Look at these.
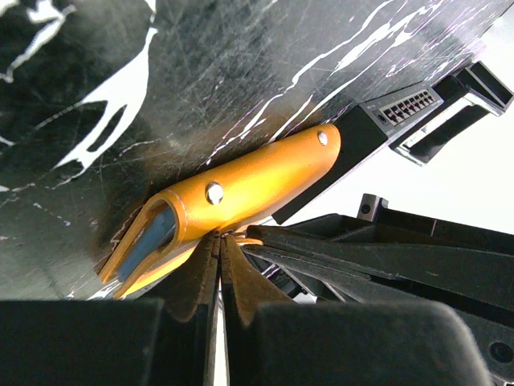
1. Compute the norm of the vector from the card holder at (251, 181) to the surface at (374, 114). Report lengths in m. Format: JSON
{"value_m": 0.115}
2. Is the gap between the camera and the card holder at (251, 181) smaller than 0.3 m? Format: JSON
{"value": true}
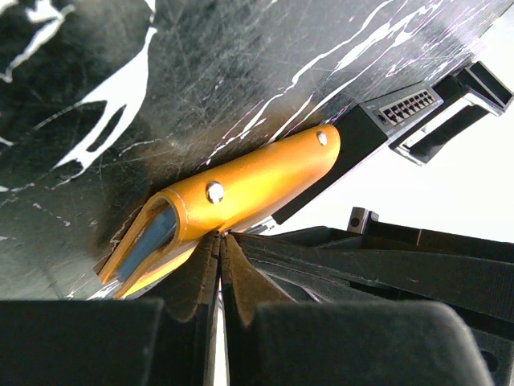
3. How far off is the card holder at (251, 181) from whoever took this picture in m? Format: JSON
{"value_m": 0.122}
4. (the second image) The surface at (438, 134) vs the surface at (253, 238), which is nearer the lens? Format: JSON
{"value": "surface at (253, 238)"}
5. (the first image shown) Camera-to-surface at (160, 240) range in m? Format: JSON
{"value_m": 0.106}
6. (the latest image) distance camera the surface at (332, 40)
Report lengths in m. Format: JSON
{"value_m": 0.090}
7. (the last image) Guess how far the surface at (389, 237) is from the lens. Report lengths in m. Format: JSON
{"value_m": 0.211}
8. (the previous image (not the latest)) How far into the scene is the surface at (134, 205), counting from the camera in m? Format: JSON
{"value_m": 0.096}
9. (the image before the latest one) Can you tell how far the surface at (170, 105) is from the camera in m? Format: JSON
{"value_m": 0.063}
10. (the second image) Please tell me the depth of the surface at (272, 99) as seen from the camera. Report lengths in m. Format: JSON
{"value_m": 0.097}
